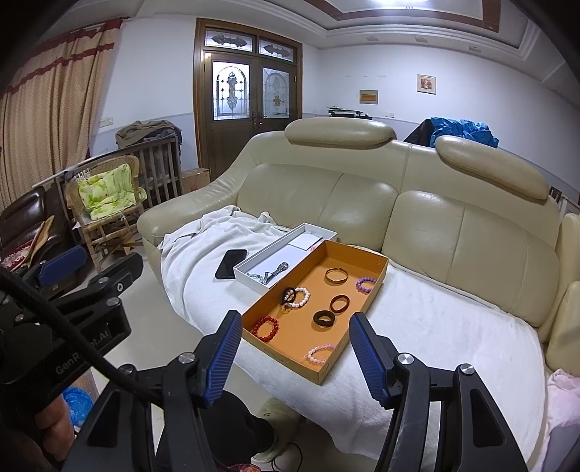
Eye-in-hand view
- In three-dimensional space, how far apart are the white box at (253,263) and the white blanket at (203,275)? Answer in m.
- The distance is about 0.16 m.
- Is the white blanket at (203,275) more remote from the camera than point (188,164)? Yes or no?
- no
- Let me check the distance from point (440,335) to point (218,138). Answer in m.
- About 3.29 m.
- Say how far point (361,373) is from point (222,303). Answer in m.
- Roughly 0.38 m.
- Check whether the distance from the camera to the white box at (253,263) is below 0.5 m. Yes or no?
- no
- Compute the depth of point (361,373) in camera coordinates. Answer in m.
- Its depth is about 0.37 m.
